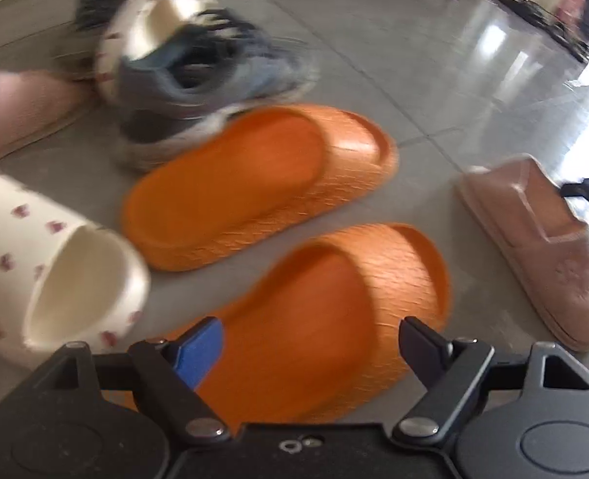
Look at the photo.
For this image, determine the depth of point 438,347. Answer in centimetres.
Around 10.1 centimetres.
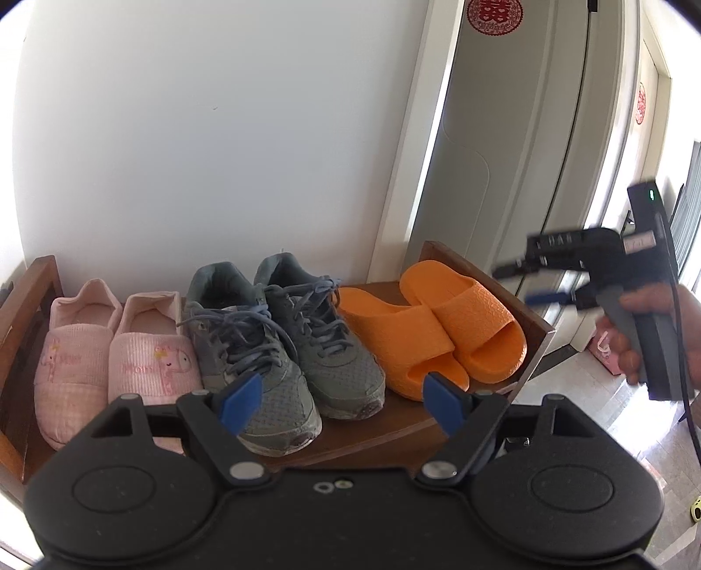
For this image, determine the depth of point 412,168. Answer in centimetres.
Around 53.4 centimetres.
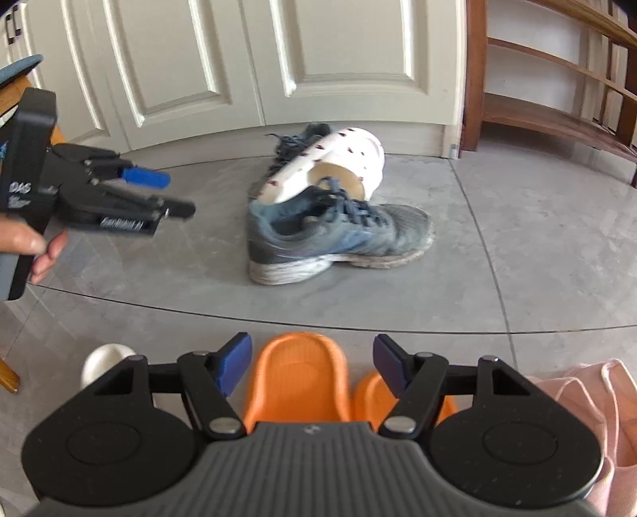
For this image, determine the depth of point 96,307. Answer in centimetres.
Around 37.5 centimetres.
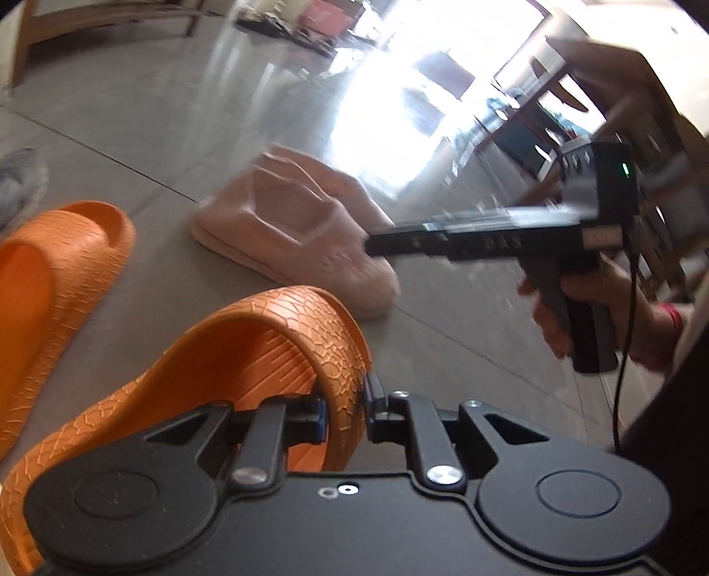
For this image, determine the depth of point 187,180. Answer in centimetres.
Around 32.8 centimetres.
